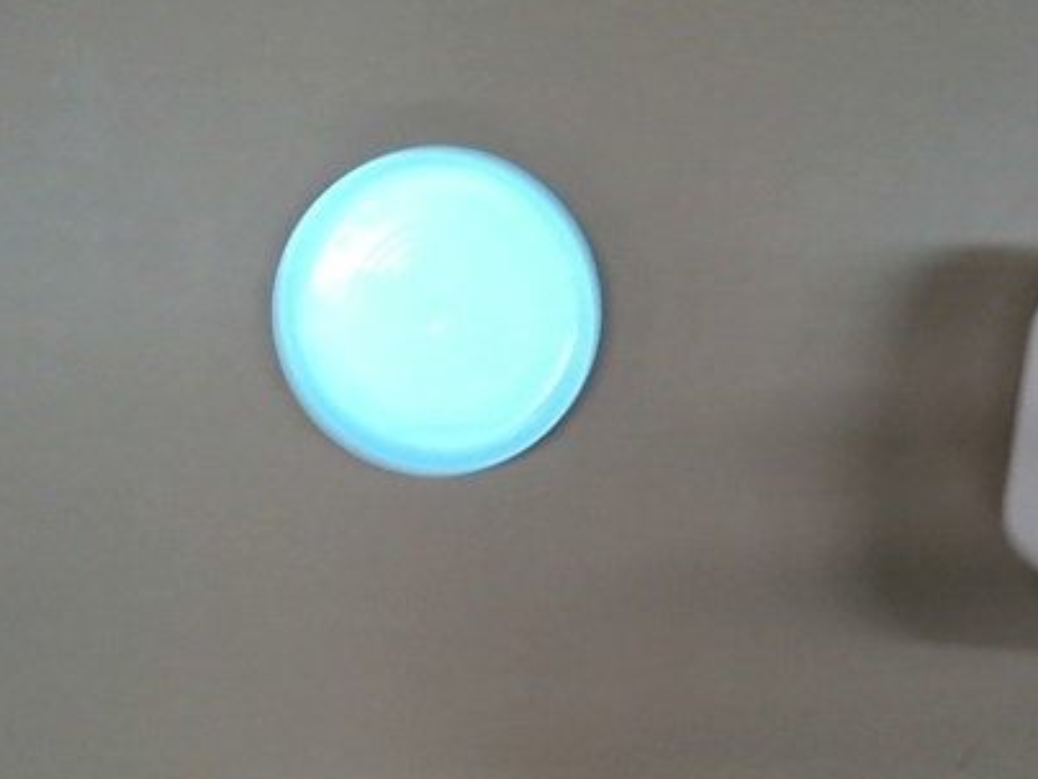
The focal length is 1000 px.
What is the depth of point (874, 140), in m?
0.596
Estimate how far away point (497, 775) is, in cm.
64.8
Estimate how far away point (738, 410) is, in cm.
61.9
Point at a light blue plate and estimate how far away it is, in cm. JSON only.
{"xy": [432, 302], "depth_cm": 58.5}
